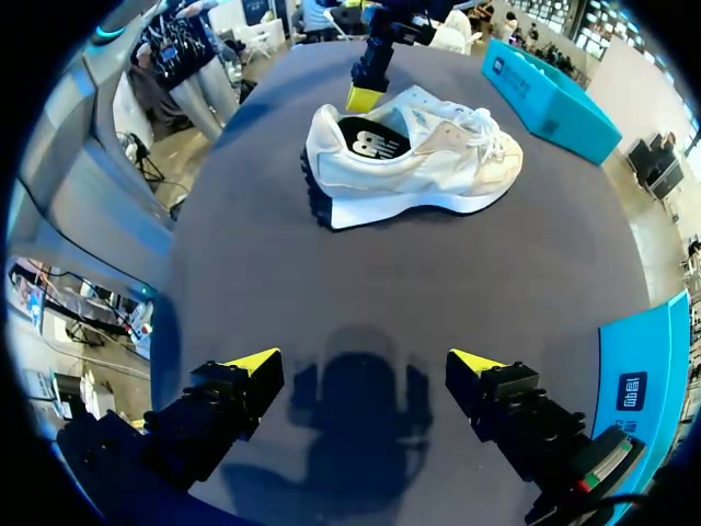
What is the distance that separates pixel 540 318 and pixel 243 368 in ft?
0.96

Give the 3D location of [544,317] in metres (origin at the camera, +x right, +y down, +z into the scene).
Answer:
(0.218, 0.058, 0.214)

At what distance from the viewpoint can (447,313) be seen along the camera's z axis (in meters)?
0.22

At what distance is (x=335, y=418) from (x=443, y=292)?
16.4 centimetres

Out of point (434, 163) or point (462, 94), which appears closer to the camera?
point (434, 163)

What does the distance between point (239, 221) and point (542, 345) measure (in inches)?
15.83

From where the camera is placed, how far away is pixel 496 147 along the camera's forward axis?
204 mm

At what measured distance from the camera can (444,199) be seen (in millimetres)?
240

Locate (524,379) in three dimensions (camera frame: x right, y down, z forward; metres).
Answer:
(0.056, 0.039, 0.061)

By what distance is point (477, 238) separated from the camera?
0.25 metres

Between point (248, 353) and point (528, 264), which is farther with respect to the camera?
point (528, 264)

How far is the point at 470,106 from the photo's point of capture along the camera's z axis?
35.6cm

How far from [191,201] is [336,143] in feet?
0.89

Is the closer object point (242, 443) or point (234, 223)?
point (242, 443)

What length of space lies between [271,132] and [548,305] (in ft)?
1.60

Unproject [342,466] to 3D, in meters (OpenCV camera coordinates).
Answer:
(-0.023, 0.194, 0.165)

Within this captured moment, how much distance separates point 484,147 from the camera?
19.5 cm

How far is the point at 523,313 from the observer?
0.711 ft

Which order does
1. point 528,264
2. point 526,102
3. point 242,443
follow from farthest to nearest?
point 526,102 → point 528,264 → point 242,443

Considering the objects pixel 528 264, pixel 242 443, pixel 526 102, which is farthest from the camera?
pixel 526 102

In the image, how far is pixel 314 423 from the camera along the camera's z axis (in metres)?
0.18

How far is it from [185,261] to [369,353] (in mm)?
260

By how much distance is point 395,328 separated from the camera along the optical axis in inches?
8.44
